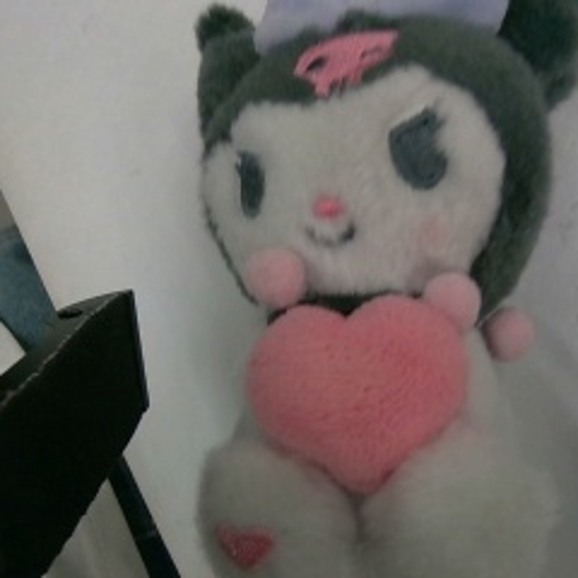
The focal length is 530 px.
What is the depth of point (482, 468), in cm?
7.0
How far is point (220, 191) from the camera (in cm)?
9.4
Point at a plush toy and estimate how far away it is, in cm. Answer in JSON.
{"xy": [379, 102], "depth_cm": 7.9}
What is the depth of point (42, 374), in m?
0.066
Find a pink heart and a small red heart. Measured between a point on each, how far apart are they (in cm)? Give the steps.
Pink heart: at (357, 376), depth ≈ 7.0 cm
Small red heart: at (246, 545), depth ≈ 7.2 cm
Offset in the image plane ≈ 2.8 cm
Depth offset = 7.2 - 7.0 = 0.2 cm
Distance = sqrt(offset in the image plane^2 + depth offset^2) = sqrt(2.8^2 + 0.2^2) = 2.8 cm
